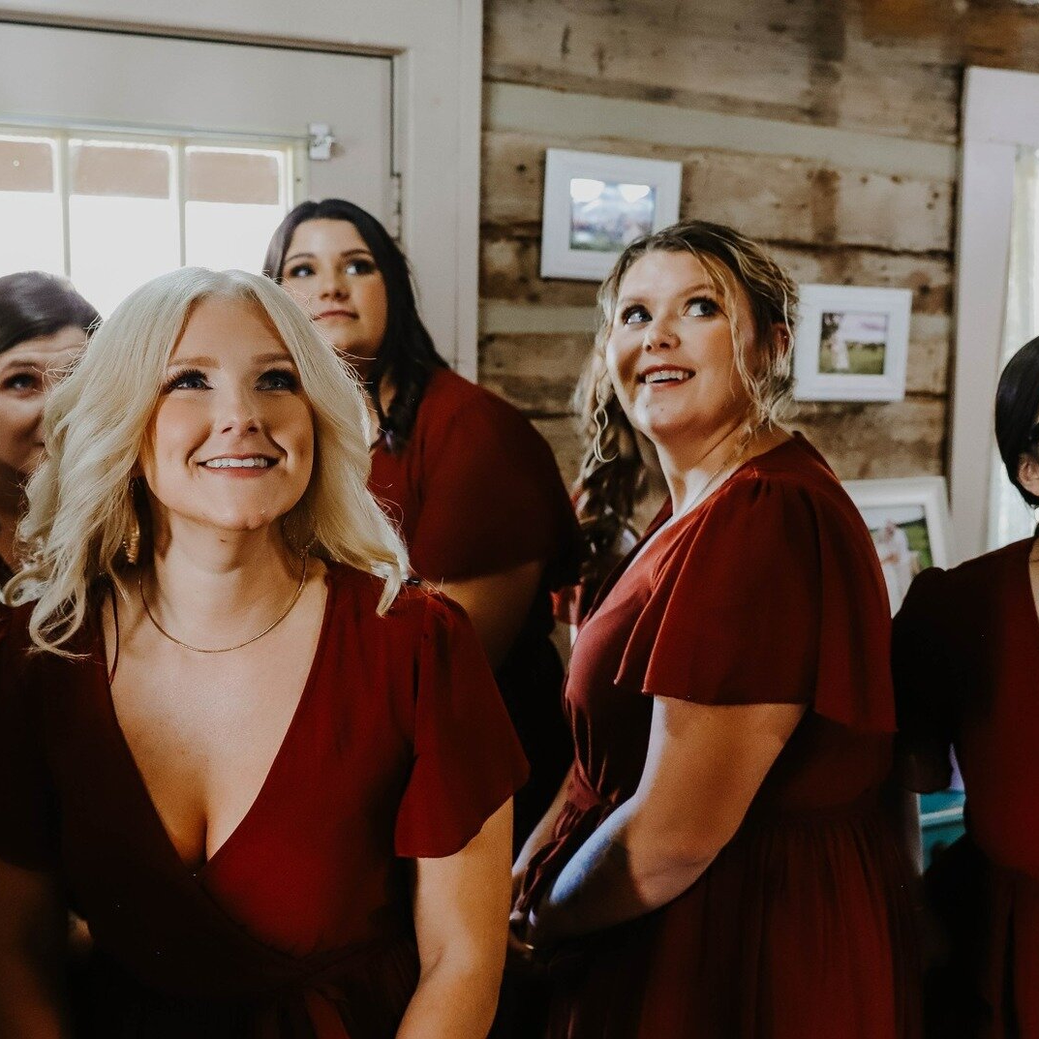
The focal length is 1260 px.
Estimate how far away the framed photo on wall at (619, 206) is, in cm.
274.4
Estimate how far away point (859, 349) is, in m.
3.09
